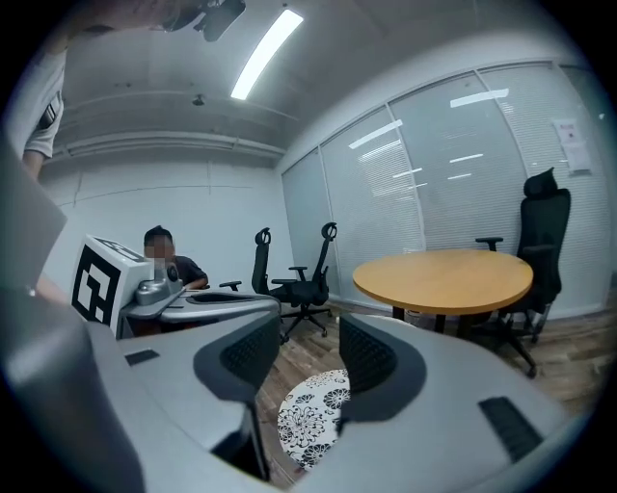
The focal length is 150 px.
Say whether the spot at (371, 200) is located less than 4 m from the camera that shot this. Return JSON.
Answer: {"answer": true}
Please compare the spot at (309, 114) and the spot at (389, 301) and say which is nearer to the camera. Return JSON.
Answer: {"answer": "spot at (389, 301)"}
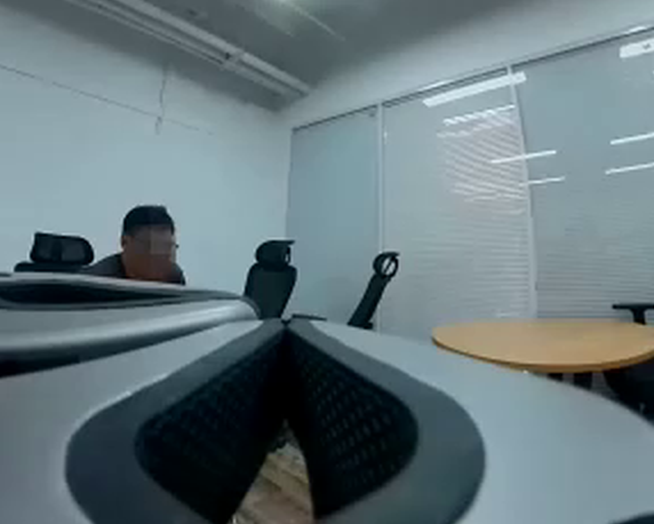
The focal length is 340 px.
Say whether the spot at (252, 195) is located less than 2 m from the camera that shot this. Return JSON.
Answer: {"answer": false}
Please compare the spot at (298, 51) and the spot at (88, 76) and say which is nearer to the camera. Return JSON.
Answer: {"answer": "spot at (88, 76)"}
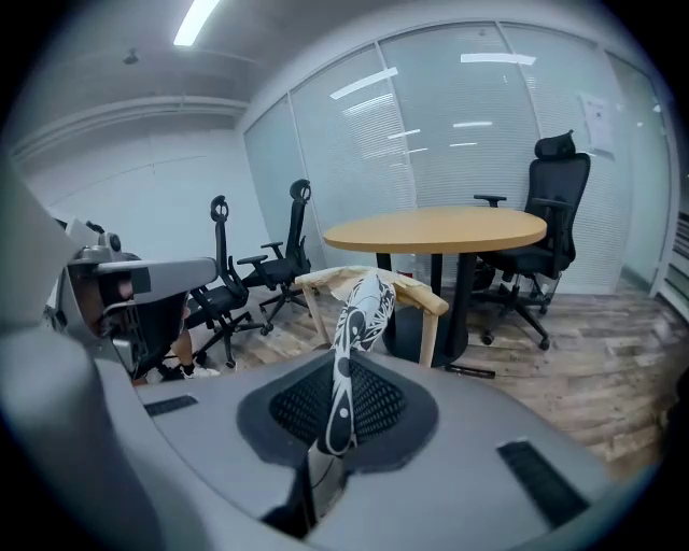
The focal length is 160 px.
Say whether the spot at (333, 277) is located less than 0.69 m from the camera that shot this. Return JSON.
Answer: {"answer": true}
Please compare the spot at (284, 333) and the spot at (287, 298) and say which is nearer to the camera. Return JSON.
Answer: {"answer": "spot at (284, 333)"}
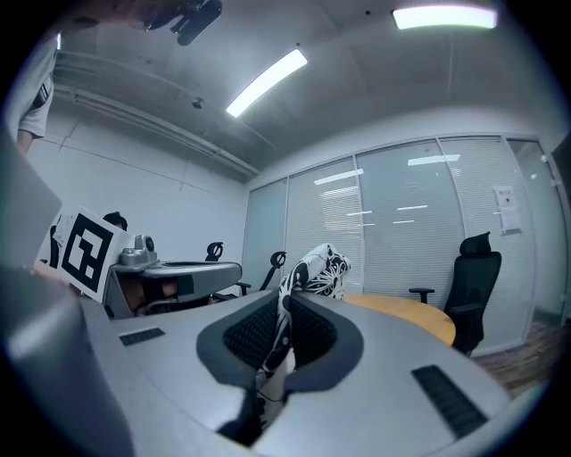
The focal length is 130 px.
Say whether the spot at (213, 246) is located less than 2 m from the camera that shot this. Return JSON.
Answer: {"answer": true}
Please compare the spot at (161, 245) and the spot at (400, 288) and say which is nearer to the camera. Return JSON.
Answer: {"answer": "spot at (400, 288)"}
